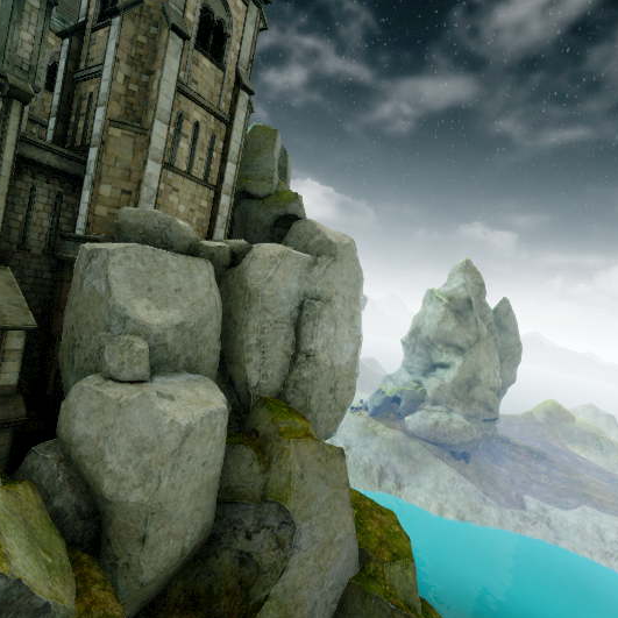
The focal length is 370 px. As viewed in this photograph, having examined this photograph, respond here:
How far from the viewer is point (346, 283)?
19.7 m

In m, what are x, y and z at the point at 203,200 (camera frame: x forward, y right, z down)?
(18.62, -5.25, -5.40)

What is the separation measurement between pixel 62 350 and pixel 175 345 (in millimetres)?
4481

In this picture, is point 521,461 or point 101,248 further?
point 521,461

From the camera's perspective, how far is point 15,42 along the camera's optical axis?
13100mm

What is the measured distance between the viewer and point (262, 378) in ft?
52.6

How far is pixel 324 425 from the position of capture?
59.4ft

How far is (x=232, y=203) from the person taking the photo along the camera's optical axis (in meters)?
21.2

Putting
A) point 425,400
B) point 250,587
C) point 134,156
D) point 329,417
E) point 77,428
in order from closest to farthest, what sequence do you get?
point 77,428 → point 250,587 → point 134,156 → point 329,417 → point 425,400

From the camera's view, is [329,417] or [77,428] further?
[329,417]

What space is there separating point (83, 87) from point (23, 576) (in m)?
19.0

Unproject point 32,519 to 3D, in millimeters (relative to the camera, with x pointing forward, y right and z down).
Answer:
(9053, -6581, 5011)

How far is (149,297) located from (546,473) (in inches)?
2389

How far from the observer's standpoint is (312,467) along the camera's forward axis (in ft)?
45.3

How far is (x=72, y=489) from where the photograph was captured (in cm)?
1048

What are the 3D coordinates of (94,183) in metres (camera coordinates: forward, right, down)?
(15.16, -8.61, -5.08)

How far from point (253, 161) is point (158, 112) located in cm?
787

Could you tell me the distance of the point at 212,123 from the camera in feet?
60.0

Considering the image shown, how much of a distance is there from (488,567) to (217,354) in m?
39.0

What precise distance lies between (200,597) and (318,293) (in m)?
12.2

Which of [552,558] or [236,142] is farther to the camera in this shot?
[552,558]

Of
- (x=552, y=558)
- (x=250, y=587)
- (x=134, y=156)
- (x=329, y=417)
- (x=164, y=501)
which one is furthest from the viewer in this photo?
(x=552, y=558)

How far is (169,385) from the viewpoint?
11.7 m
